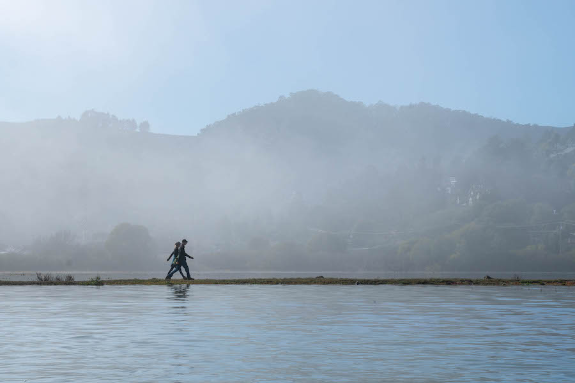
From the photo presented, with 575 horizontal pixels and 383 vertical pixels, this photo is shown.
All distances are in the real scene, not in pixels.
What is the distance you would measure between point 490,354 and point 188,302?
15.6 meters

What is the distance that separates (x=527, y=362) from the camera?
46.1 ft

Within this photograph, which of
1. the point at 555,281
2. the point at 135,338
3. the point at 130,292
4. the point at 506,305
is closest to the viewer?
the point at 135,338

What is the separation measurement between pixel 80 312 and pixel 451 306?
38.5ft

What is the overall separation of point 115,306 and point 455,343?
13.7 meters

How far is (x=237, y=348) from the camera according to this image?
51.9 ft

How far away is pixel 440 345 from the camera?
1628cm

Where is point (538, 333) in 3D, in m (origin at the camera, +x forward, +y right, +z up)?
(18.50, 5.63, -3.19)

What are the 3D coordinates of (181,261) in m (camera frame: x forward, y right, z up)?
(47.12, -6.04, -3.99)

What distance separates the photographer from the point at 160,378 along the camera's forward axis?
12.5 metres

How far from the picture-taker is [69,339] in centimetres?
1722

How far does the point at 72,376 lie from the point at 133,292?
24180 mm

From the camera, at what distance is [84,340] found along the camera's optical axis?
1700 centimetres

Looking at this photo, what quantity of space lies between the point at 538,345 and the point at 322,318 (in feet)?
23.9

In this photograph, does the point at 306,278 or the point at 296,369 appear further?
the point at 306,278

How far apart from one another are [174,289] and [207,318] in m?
17.2

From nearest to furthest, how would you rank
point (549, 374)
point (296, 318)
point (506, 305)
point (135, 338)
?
point (549, 374)
point (135, 338)
point (296, 318)
point (506, 305)

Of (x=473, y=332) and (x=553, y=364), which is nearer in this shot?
(x=553, y=364)

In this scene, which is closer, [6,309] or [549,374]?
[549,374]

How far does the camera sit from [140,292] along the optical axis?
119 feet

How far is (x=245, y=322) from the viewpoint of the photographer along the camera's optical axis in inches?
829

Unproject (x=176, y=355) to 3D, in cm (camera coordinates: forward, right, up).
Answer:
(1478, -199, -295)
